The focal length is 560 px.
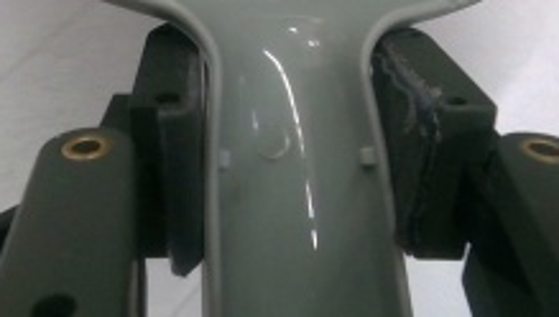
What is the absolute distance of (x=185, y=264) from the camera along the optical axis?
8.8cm

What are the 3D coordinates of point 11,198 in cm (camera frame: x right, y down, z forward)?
(-8.2, 1.2, 16.6)

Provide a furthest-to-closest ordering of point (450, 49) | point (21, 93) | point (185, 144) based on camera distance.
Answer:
1. point (450, 49)
2. point (21, 93)
3. point (185, 144)

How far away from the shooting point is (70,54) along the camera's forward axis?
0.600ft

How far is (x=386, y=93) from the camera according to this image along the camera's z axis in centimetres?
9.5

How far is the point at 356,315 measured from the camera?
8.5 cm

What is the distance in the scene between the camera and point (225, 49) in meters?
0.098

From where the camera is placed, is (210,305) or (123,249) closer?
(123,249)

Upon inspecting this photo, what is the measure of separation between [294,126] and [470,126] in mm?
28

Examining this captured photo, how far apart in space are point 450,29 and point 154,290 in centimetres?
14.1

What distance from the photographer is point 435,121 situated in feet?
0.265

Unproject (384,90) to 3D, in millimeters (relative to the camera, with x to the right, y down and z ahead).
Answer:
(18, -12, 96)

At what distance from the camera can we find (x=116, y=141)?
0.077 m

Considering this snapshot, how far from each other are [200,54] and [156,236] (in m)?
0.032

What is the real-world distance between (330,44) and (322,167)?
0.023 m

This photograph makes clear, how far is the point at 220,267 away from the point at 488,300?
0.039 meters

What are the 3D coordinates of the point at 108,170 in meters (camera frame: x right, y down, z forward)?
(-0.022, 0.001, 0.072)

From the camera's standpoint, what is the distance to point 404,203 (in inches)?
3.49

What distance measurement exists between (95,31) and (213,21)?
10.3cm

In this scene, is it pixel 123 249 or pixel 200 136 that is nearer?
pixel 123 249

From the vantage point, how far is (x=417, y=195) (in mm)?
85

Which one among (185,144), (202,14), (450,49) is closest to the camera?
(185,144)

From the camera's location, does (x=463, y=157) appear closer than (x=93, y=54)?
Yes
